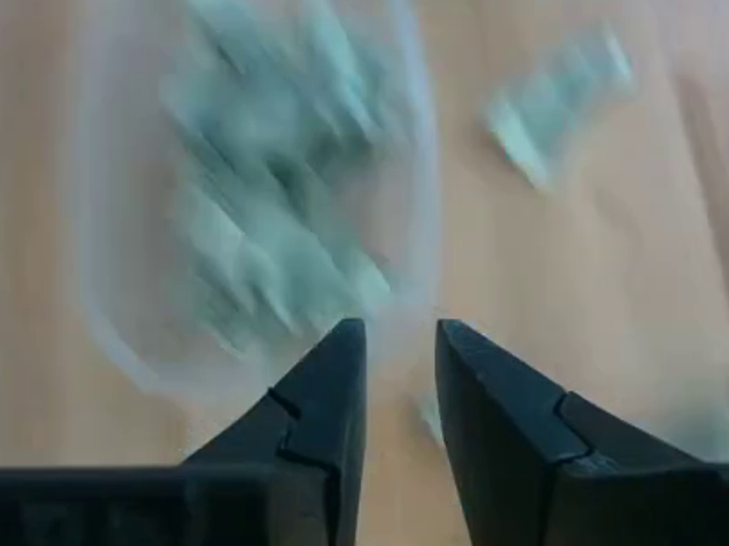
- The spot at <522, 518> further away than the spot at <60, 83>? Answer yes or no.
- no
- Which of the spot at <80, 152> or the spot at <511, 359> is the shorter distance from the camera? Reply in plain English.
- The spot at <511, 359>, by the look of it.
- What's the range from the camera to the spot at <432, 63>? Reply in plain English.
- It's roughly 0.217 m from the lens.
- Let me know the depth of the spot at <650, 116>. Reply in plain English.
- The depth is 0.211 m.
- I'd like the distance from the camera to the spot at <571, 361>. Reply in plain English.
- Maybe 0.192 m.
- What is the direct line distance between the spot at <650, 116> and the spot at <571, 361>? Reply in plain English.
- Looks like 0.094 m.
